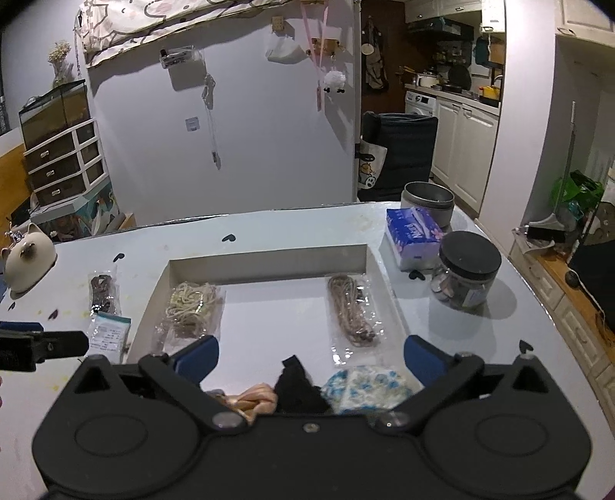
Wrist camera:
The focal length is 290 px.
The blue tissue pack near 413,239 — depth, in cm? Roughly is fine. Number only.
43
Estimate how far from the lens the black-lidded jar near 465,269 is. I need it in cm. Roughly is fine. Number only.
34
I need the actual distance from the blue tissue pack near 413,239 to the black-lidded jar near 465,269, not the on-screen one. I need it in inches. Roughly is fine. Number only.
4
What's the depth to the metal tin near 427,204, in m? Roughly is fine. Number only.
0.52
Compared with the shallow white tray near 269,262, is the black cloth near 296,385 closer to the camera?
Yes
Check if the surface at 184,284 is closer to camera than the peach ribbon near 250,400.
No
